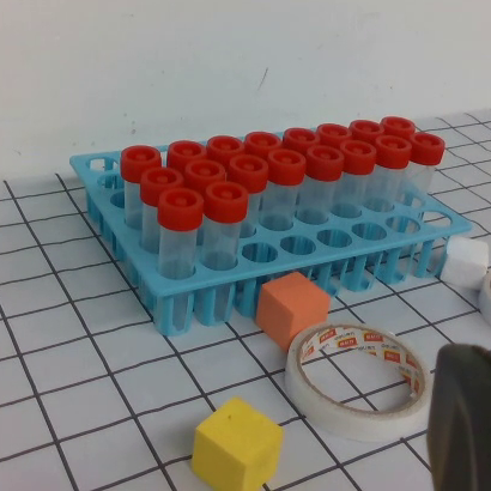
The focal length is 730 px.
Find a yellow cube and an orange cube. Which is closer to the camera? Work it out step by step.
Yellow cube: pixel (238, 442), depth: about 38.4 cm
Orange cube: pixel (291, 302), depth: about 49.4 cm
Comparison: 38.4 < 49.4
Closer to the camera: yellow cube
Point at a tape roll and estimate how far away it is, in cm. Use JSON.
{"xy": [347, 422], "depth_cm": 43.5}
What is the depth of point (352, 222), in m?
0.562
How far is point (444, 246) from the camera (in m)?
0.607
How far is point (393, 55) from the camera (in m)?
0.827
